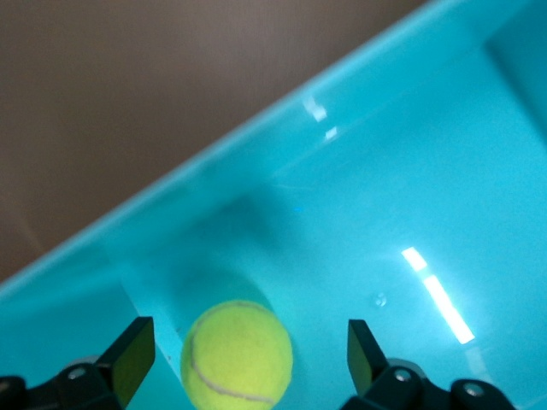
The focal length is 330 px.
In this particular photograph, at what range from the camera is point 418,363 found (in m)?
0.213

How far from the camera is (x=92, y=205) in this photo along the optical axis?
225mm

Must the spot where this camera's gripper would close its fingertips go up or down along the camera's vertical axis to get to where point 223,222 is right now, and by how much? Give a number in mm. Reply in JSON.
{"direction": "up", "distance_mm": 49}

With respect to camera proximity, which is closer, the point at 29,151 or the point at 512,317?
the point at 512,317

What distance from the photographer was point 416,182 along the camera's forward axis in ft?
0.679

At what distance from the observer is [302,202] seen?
21.5 cm

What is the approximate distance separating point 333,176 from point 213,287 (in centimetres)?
10.9

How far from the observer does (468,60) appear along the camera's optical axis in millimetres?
201

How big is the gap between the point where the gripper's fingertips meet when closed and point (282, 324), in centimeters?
6.1

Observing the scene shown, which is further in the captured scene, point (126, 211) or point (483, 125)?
point (483, 125)

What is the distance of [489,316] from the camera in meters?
0.207

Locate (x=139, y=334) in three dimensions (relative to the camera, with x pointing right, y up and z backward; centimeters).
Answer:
(-5.5, -5.2, -13.4)

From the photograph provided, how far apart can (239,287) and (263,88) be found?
0.430ft

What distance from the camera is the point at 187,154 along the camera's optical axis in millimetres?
218

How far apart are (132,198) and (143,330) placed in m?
0.111

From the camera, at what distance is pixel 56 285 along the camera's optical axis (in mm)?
175

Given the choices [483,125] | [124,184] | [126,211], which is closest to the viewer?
[126,211]

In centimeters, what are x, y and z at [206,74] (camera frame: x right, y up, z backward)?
(-4.5, 8.5, -21.4)

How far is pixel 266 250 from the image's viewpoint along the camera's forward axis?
21.8 centimetres

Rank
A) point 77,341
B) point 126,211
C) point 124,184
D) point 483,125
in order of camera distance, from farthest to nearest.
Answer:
point 124,184 > point 483,125 > point 77,341 > point 126,211

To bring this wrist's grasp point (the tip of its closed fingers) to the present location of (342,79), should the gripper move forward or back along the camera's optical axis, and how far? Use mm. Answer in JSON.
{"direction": "back", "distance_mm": 25}

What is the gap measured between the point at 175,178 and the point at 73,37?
0.160m

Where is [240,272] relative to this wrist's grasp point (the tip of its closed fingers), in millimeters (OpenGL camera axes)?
(-12, 16, -57)

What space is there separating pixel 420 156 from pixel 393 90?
1.75 inches

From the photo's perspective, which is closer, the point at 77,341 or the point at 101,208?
the point at 77,341

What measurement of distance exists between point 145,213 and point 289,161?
0.095 m

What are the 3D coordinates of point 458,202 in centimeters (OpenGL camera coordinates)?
(11.4, 0.2, -20.5)
